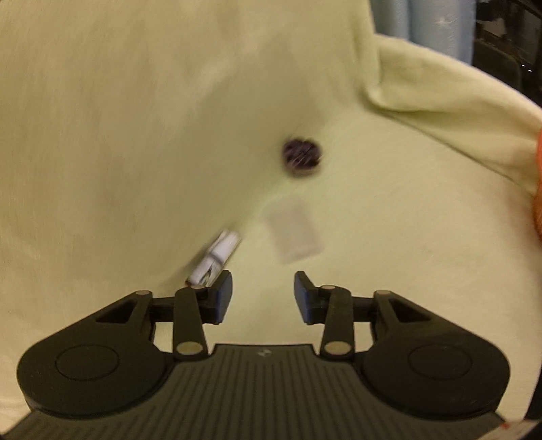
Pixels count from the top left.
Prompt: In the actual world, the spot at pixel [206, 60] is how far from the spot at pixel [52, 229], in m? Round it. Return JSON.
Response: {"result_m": 0.17}

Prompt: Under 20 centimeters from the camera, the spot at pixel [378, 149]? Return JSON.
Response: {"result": false}

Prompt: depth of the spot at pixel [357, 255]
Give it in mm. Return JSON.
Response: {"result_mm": 275}

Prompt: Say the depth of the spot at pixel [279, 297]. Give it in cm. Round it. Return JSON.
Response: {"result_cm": 26}

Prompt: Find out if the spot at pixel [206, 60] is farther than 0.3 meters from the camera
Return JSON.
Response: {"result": false}

